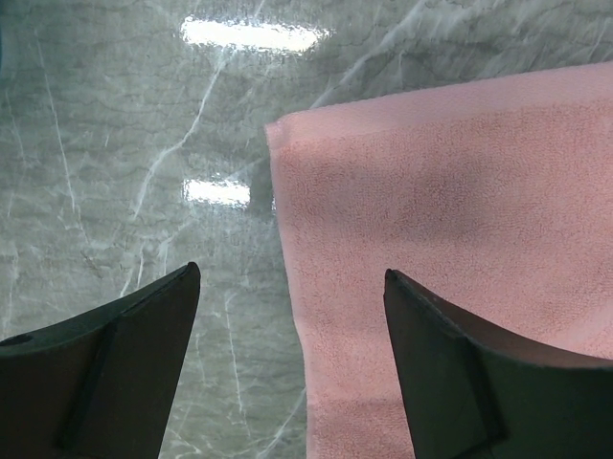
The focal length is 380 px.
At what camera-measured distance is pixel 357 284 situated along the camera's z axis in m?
0.209

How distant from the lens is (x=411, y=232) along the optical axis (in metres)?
0.193

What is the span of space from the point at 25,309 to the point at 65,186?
0.097 meters

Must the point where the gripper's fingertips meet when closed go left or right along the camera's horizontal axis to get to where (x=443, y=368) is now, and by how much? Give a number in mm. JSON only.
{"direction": "right", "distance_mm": 38}

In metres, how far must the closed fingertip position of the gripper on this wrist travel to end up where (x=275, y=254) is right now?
0.060

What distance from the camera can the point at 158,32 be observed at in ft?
0.547

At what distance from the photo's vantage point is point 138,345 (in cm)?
9.7

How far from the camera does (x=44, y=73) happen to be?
178 millimetres

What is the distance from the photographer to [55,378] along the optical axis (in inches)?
2.60

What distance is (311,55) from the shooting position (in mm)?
166

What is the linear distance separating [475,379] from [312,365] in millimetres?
178

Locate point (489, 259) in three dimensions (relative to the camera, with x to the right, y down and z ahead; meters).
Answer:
(0.096, 0.014, 0.194)

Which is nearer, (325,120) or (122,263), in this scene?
(325,120)

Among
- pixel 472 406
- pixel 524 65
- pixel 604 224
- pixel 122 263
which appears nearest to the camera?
pixel 472 406

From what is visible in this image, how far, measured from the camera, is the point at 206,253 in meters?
0.211

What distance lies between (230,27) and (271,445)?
0.269 meters

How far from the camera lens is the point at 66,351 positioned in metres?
0.069

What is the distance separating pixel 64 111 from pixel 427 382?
7.94 inches

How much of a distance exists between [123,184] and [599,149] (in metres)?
0.234

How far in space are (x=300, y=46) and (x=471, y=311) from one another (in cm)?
16.3

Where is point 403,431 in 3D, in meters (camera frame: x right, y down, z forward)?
(0.066, 0.135, 0.251)

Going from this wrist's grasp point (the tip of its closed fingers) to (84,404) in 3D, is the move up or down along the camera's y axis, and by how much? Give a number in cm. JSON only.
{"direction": "down", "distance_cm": 1.7}

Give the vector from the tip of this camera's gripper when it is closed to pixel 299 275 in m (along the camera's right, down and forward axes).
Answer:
(0.003, 0.007, 0.062)

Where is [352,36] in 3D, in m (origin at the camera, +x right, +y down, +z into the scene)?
(0.021, -0.085, 0.162)

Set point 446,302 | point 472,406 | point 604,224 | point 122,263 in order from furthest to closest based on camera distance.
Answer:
point 122,263 > point 604,224 > point 446,302 > point 472,406

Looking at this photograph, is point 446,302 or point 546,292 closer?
point 446,302

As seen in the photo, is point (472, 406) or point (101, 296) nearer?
point (472, 406)
